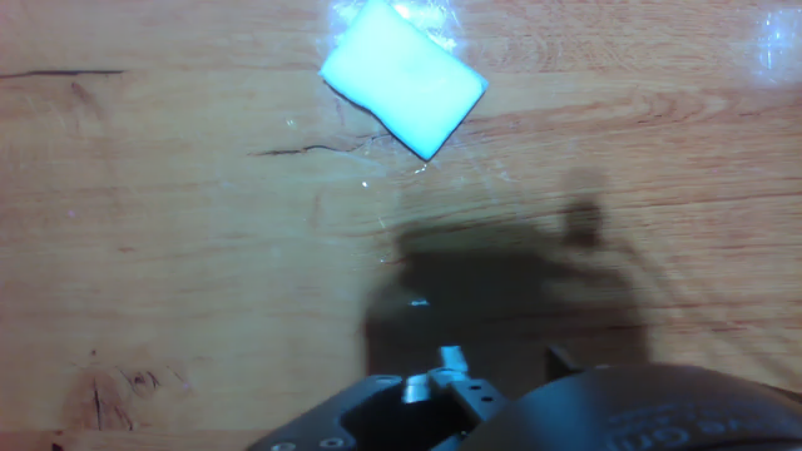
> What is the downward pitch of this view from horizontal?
80 degrees
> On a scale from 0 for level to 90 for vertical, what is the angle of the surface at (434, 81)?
3 degrees
